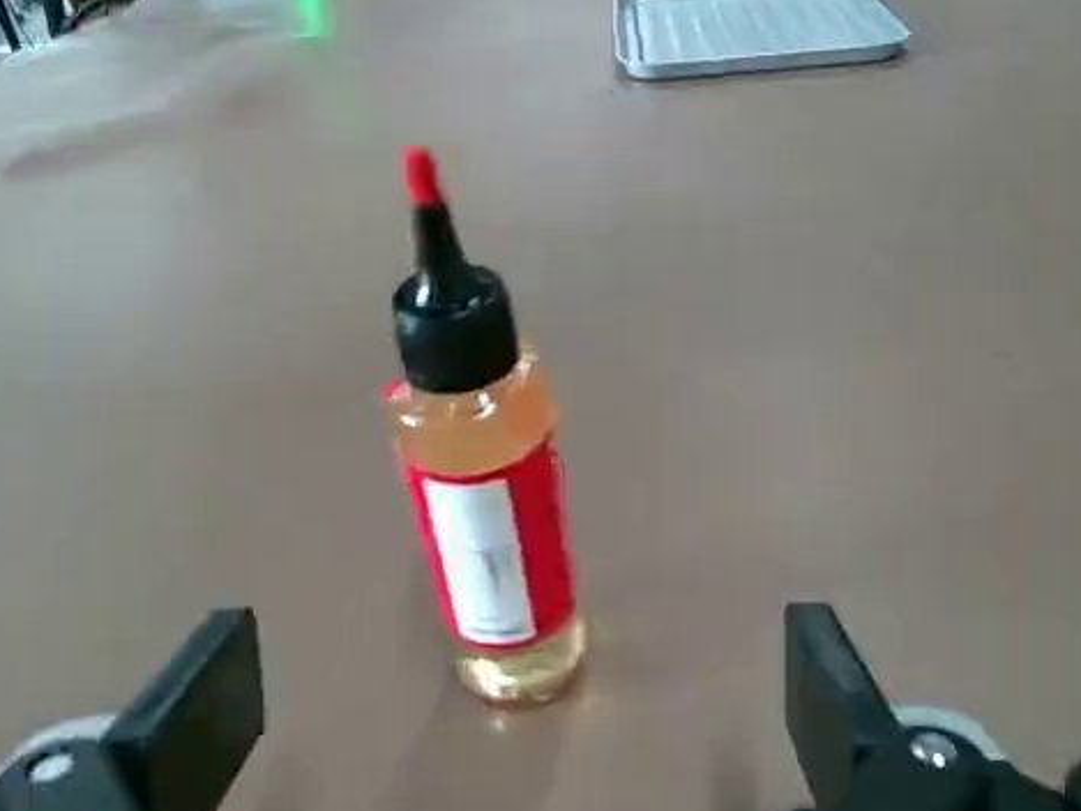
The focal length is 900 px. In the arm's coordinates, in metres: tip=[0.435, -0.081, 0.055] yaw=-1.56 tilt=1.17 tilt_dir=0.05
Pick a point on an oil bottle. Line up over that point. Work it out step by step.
Oil bottle: at (475, 480)
Spot straight below the gripper: (565, 800)
Offset right in the image ≈ -0.010 m
Offset up in the image ≈ 0.022 m
Image right, in the arm's axes = (cos(yaw), sin(yaw)) = (cos(-1.56), sin(-1.56)) = (0.011, -1.000)
Image up, in the arm's axes = (-sin(yaw), cos(yaw)) = (1.000, 0.011)
Move = offset right · image right + offset up · image up = -0.010 · (0.011, -1.000) + 0.022 · (1.000, 0.011) = (0.022, 0.010) m
New position = tip + move = (0.435, -0.081) + (0.022, 0.010) = (0.457, -0.071) m
Distance to move = √(0.022² + 0.010²) = 0.024 m
Lined up to begin with (within 0.02 m)? 0.024 ≥ 0.02, so no
